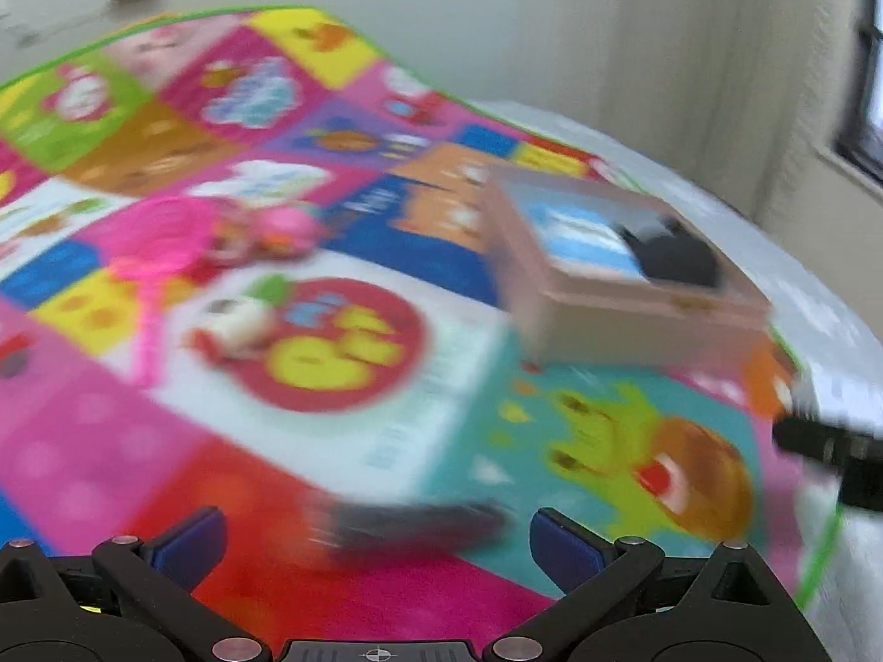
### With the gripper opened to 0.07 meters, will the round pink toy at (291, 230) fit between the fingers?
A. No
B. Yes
B.

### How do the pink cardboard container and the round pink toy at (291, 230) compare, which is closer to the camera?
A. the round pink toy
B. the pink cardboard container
B.

